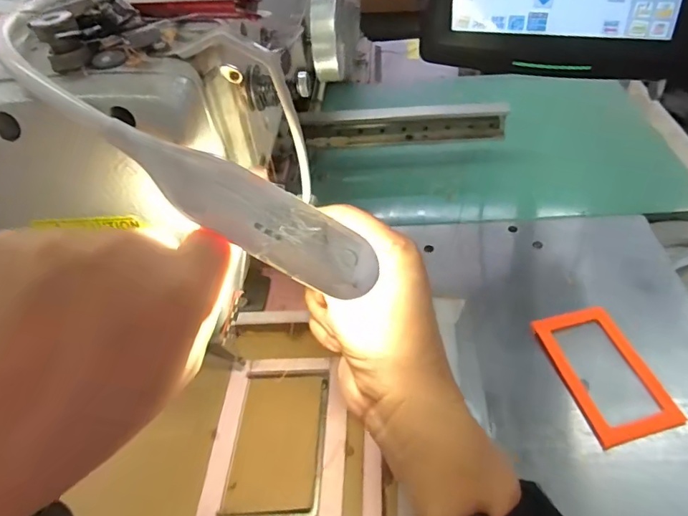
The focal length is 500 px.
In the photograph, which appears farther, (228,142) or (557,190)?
(557,190)

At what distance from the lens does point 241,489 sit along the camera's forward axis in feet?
1.144

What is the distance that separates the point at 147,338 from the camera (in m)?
0.177

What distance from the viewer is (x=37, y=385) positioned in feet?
0.533

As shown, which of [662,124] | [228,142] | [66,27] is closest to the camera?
[66,27]

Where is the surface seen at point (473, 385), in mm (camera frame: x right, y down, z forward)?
(97, 94, 375)

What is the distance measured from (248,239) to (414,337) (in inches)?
3.64

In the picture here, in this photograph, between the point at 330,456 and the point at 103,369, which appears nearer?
the point at 103,369

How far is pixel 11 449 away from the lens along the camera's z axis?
0.525ft

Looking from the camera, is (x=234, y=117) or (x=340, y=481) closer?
(x=234, y=117)

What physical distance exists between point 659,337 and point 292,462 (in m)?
0.300

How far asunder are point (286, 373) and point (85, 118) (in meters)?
0.258

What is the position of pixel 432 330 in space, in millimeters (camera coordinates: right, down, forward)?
(44, 35, 247)

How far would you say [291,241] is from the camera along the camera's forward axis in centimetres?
20.3

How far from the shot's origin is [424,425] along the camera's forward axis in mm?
230

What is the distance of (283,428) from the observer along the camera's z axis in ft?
1.226

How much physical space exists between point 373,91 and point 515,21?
40.2 cm

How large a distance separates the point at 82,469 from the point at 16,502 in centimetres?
1.9

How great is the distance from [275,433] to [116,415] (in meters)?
0.211

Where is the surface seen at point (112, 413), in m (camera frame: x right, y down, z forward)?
(-0.075, 0.050, 0.174)

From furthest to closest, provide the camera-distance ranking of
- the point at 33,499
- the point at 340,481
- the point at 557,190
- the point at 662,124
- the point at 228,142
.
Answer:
the point at 662,124 → the point at 557,190 → the point at 340,481 → the point at 228,142 → the point at 33,499

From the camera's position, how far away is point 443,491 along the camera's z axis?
226mm

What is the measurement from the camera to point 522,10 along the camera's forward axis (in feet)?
1.143
